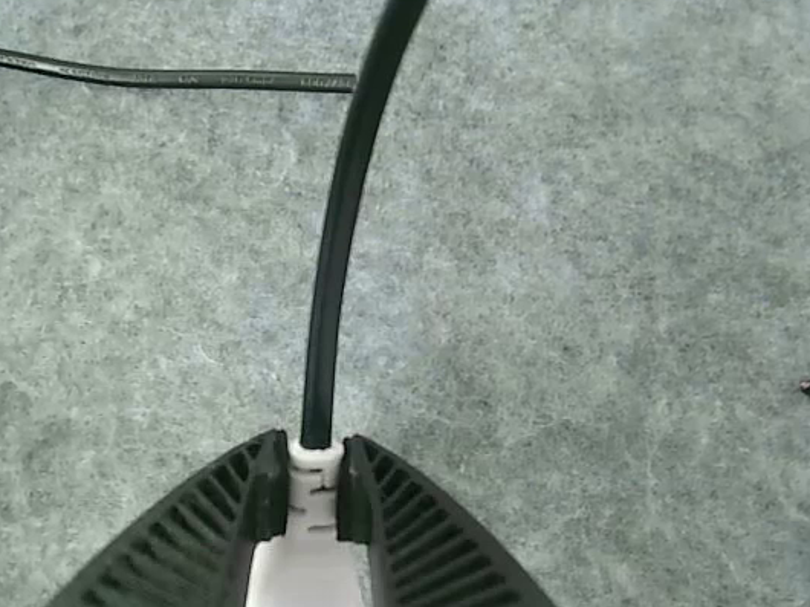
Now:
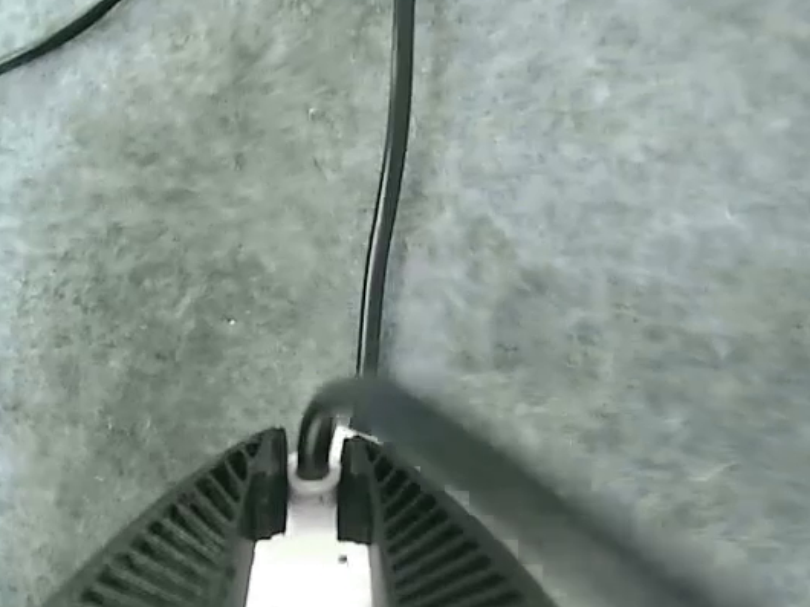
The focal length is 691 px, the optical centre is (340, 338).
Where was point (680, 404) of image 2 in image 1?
hidden
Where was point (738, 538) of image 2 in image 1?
out of view
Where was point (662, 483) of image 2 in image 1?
hidden
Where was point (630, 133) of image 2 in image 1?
[126, 309]
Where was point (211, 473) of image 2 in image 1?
on the gripper
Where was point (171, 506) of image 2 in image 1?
on the gripper
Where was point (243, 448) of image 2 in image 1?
on the gripper
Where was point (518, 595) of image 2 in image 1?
on the gripper
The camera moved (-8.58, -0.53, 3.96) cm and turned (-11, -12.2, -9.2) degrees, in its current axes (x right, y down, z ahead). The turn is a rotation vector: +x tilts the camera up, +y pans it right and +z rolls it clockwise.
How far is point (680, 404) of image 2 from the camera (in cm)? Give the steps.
Match in image 1: hidden, so can't triangulate
Depth ≈ 16.9 cm
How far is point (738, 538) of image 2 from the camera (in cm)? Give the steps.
Match in image 1: out of view, so can't triangulate
Depth ≈ 16.6 cm
